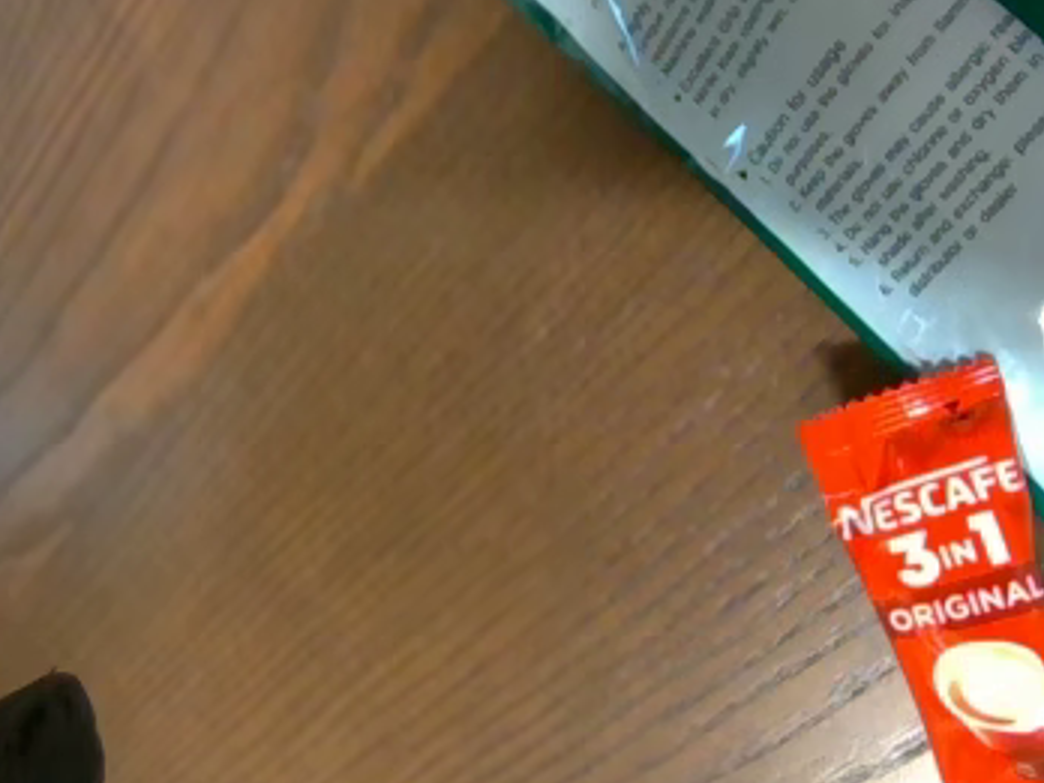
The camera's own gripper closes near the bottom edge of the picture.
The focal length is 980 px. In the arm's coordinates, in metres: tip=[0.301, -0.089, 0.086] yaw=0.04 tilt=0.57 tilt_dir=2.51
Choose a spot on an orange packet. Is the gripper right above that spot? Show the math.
Orange packet: pixel (916, 451)
Going straight down, the gripper lands at: (814, 550)
Error right in the image ≈ 0.019 m
Error up in the image ≈ 0.022 m
Image right, in the arm's axes = (cos(yaw), sin(yaw)) = (cos(0.04), sin(0.04)) = (0.999, 0.040)
Image up, in the arm's axes = (-sin(yaw), cos(yaw)) = (-0.040, 0.999)
Move = error right × image right + error up × image up = 0.019 × (0.999, 0.040) + 0.022 × (-0.040, 0.999) = (0.018, 0.023) m
New position = tip + move = (0.301, -0.089) + (0.018, 0.023) = (0.319, -0.066) m
Distance to move = √(0.018² + 0.023²) = 0.029 m
Lined up (within 0.02 m)? 0.029 ≥ 0.02, so no
